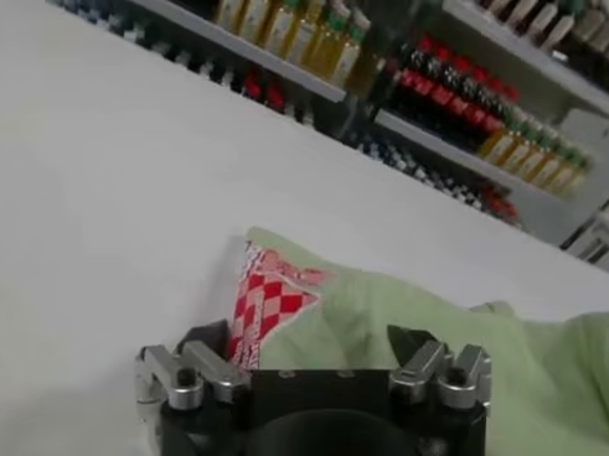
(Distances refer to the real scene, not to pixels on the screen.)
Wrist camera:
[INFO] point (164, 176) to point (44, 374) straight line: 18.7 centimeters
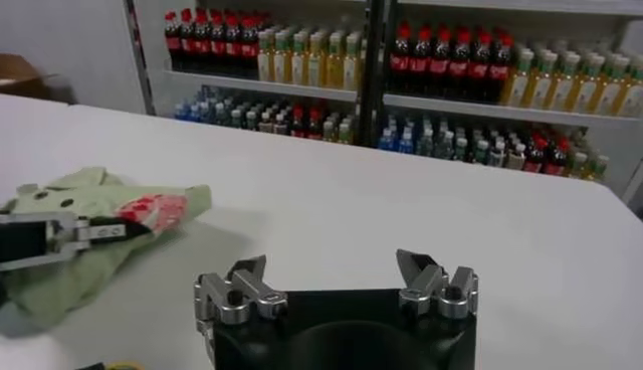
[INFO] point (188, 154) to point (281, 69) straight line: 85.9 centimeters
